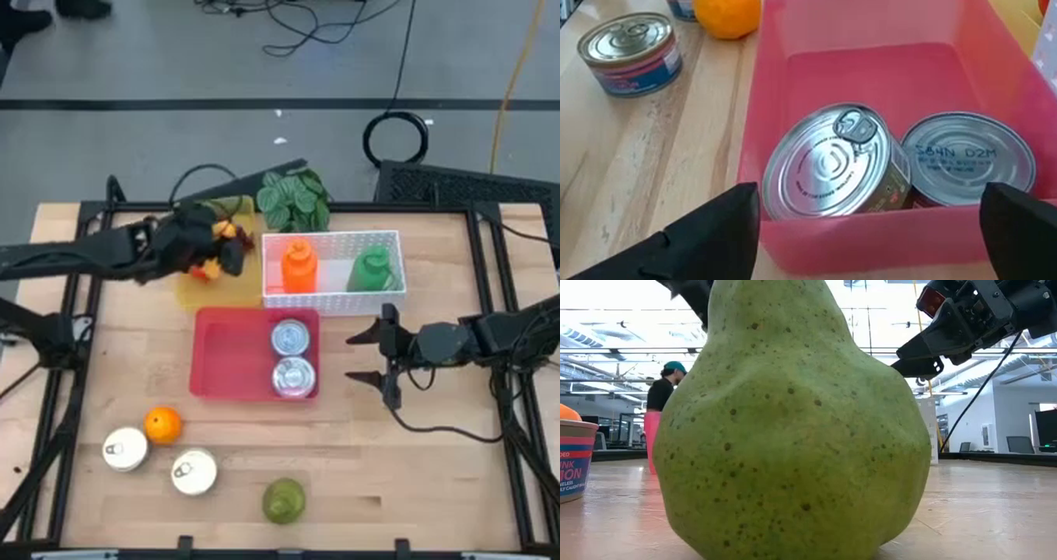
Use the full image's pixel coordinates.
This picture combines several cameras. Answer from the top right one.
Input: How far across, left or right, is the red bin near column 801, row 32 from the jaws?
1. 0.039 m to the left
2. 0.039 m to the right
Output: 1.
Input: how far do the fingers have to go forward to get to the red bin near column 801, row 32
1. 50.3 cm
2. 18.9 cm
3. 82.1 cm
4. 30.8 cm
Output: 4.
